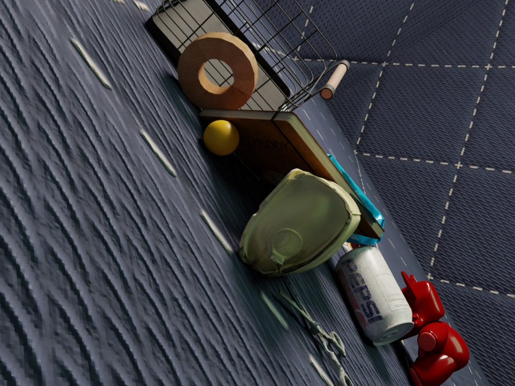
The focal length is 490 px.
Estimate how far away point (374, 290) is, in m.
0.71
